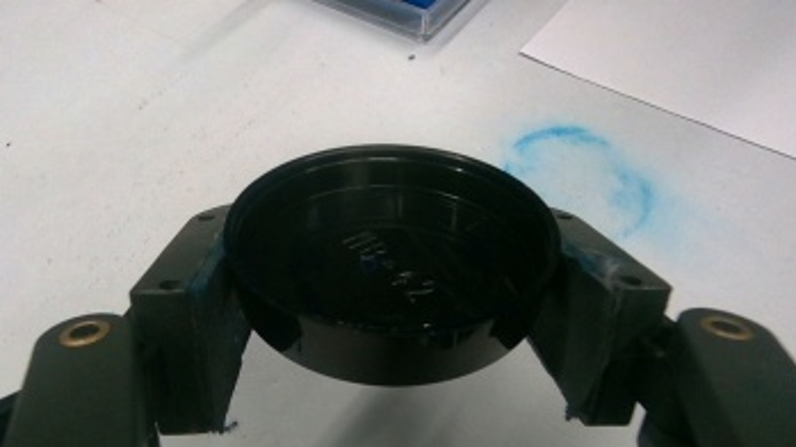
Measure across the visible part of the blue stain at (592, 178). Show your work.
Actual size ≈ 4.8 cm
Opposite edges: (518, 141), (655, 210)
Size in pixels = √((655 - 518)² + (210 - 141)²) = 153 px
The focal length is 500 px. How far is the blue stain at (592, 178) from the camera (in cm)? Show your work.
Depth = focal length · actual size / size in pixels = 500 · 4.8 / 153 = 15.7 cm
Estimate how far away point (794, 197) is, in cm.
14.8
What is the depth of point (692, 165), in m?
0.157
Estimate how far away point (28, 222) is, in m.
0.178
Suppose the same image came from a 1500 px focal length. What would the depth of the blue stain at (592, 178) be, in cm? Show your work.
Depth = focal length · actual size / size in pixels = 1500 · 4.8 / 153 = 47.1 cm
